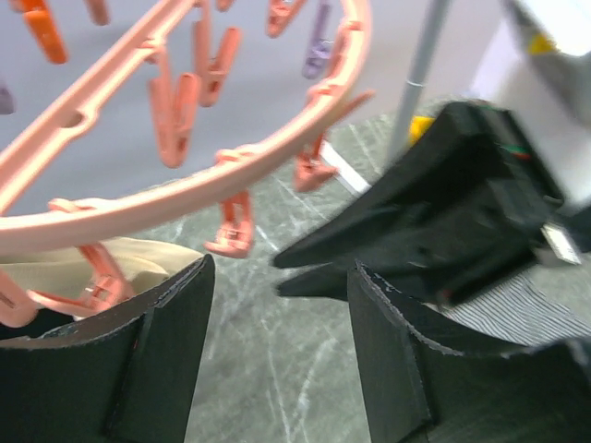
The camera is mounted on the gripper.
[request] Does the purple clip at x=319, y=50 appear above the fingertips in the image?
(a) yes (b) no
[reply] a
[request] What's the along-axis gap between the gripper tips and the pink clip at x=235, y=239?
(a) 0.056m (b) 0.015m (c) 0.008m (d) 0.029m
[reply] d
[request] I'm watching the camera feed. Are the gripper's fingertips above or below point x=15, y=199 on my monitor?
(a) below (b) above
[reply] a
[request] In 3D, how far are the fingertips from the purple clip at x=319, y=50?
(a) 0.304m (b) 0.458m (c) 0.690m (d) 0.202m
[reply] d
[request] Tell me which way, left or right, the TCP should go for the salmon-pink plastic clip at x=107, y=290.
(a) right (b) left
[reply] b
